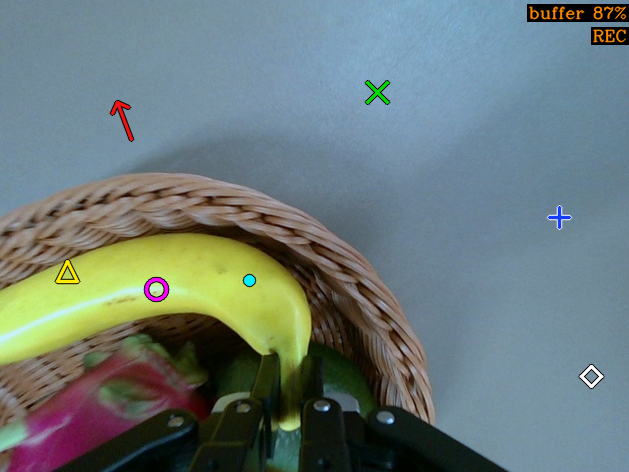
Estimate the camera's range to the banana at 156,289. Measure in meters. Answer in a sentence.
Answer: The banana at 156,289 lies at roughly 0.166 meters from the camera.
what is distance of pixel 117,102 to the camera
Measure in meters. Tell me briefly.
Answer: The z-distance from the camera to pixel 117,102 is 0.220 meters.
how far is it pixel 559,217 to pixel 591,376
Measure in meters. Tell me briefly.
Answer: distance from pixel 559,217 to pixel 591,376 is roughly 0.112 meters
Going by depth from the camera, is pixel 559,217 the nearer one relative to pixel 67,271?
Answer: No.
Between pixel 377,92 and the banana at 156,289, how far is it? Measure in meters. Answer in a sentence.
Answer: The banana at 156,289 and pixel 377,92 sit about 0.156 meters from each other.
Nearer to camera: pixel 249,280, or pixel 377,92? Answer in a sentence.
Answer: In this photo, of pixel 249,280 and pixel 377,92, the one closer to the camera is pixel 249,280.
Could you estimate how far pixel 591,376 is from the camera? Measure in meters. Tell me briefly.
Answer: The distance between the lens and pixel 591,376 is 0.251 meters.
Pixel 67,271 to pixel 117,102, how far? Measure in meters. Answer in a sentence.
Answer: The actual distance between pixel 67,271 and pixel 117,102 is close to 0.106 meters.
